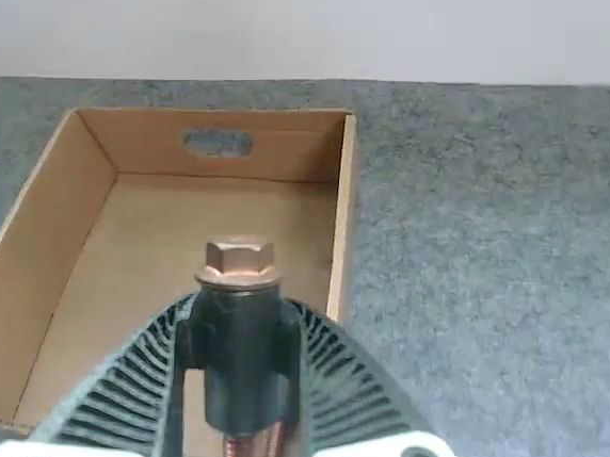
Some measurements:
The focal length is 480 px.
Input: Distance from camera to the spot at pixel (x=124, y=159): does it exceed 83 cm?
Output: nope
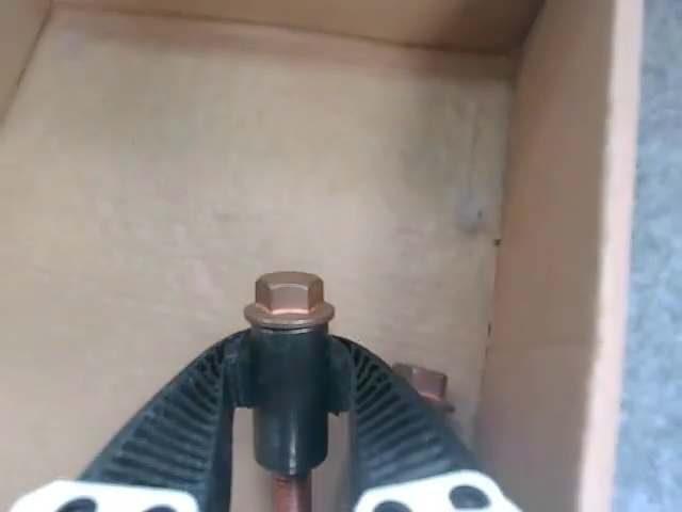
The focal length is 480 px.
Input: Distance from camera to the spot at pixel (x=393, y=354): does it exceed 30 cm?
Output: nope
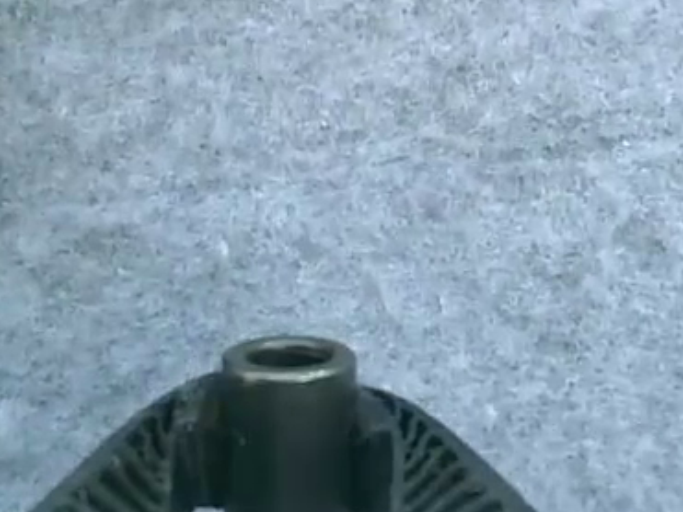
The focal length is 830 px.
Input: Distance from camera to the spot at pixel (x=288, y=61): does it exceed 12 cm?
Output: yep
